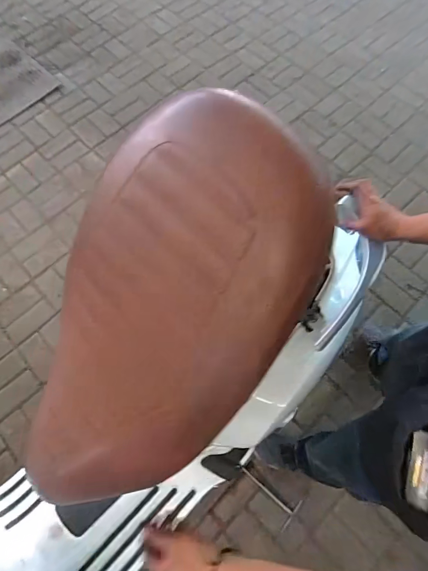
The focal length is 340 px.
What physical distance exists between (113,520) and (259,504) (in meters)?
0.56

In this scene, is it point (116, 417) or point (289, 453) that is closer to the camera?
point (116, 417)

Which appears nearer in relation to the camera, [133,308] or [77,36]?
[133,308]

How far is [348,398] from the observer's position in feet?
4.30

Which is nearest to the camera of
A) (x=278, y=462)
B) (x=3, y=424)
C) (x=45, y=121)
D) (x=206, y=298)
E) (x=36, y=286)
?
(x=206, y=298)

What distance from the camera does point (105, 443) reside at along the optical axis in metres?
0.46

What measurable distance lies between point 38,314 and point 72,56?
1738mm

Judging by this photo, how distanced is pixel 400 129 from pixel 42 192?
1.91 meters

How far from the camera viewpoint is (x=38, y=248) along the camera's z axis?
162.8 centimetres

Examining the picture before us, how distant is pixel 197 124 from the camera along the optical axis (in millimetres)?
364

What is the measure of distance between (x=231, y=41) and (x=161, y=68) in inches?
19.31

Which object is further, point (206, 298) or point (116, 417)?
point (116, 417)

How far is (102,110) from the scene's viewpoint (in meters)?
1.96

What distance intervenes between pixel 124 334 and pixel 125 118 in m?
1.82

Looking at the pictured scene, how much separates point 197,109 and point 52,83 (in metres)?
2.42

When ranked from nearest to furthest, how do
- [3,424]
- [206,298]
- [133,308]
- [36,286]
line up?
[206,298] < [133,308] < [3,424] < [36,286]

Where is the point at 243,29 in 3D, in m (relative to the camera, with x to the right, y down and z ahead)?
(0.186, -1.600, 2.142)

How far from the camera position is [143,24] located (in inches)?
85.46

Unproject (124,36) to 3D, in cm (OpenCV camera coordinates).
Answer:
(-57.5, -159.5, 218.9)

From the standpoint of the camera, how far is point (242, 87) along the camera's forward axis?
201.5 cm

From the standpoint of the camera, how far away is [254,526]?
1177 mm

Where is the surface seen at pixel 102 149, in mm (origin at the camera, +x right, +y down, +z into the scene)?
(-627, -767, 1929)

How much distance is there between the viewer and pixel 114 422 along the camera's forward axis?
447mm
